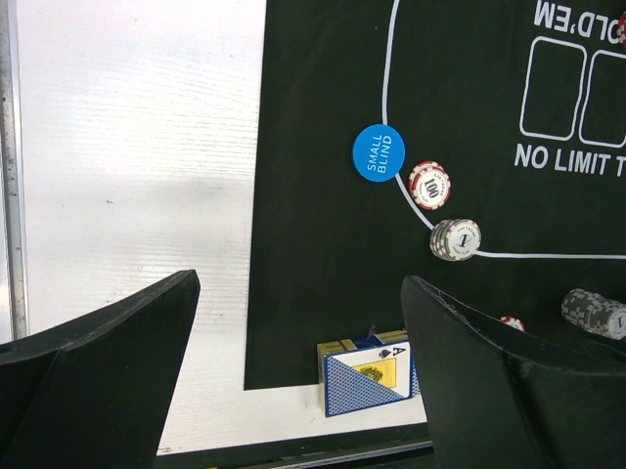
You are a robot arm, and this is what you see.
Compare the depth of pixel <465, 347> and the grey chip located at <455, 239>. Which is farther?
grey chip located at <455, 239>
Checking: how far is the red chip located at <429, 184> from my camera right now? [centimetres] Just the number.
35.9
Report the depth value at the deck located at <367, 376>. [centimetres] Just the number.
35.7
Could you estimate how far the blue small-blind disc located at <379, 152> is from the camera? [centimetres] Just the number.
34.0
